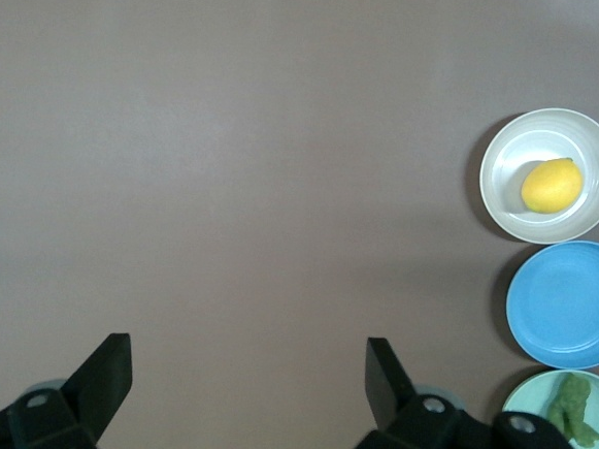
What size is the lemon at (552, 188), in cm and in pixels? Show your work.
Physical size ≈ 6.9 cm
Edge pixels: (540, 163), (563, 209)
Apparent size = √((563 − 540)² + (209 − 163)²) = 51 px
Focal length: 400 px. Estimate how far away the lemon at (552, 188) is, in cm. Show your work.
Depth = focal length × physical size / apparent size = 400 × 6.9 / 51 = 54.1 cm
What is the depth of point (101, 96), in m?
0.624
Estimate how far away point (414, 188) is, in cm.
61.2
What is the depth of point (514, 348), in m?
0.624
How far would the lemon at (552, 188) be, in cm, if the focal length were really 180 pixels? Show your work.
Depth = focal length × physical size / apparent size = 180 × 6.9 / 51 = 24.4 cm
